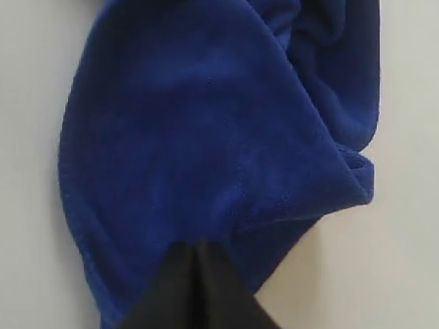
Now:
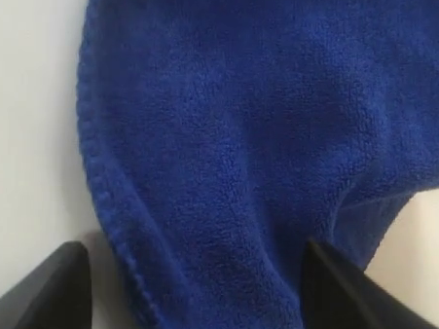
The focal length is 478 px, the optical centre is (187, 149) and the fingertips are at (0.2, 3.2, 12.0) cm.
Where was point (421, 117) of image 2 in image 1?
[280, 171]
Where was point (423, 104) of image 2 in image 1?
[281, 163]
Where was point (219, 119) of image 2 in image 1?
[151, 172]
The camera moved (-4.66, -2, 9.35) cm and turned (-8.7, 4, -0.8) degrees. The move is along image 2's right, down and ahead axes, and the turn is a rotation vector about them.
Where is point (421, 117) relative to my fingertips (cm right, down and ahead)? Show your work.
In image 1: (280, 171)
Lens distortion: small
With the camera's turn undone = (280, 171) rotated by (8.7, -4, 0.8) degrees = (246, 99)
Shift in x = 246 - 421 = -175 px
Pixels from centre = 246 - 187 = 59 px
Depth = (focal length · move right - pixels from centre · move ahead) / shift = (478 · (-4.66) - 59 · 9.35) / (-175) = (-2227.48 - 551.65) / (-175) = -2779.13 / (-175) = 15.9 cm
Right of the camera = (x - centre x) · depth / focal length = (421 - 187) · 15.9 / 478 = 7.8 cm
Down from the camera = (y - centre y) · depth / focal length = (117 - 149) · 15.9 / 478 = -1.1 cm
From the fingertips = (right, down, depth) - fingertips = (7.8, -1.1, 15.9) - (0.2, 3.2, 12.0) = (7.6, -4.3, 3.9) cm
Between the fingers? no
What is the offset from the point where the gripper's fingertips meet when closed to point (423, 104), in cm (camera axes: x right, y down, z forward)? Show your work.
In image 1: (281, 163)
Lens distortion: small
With the camera's turn undone = (281, 163) rotated by (8.7, -4, 0.8) degrees = (248, 91)
Shift in x = 248 - 423 = -175 px
Pixels from centre = 248 - 187 = 61 px
Depth = (focal length · move right - pixels from centre · move ahead) / shift = (478 · (-4.66) - 61 · 9.35) / (-175) = (-2227.48 - 570.35) / (-175) = -2797.83 / (-175) = 16.0 cm
Right of the camera = (x - centre x) · depth / focal length = (423 - 187) · 16.0 / 478 = 7.9 cm
Down from the camera = (y - centre y) · depth / focal length = (104 - 149) · 16.0 / 478 = -1.5 cm
From the fingertips = (right, down, depth) - fingertips = (7.9, -1.5, 16.0) - (0.2, 3.2, 12.0) = (7.7, -4.7, 4.0) cm
Between the fingers? no
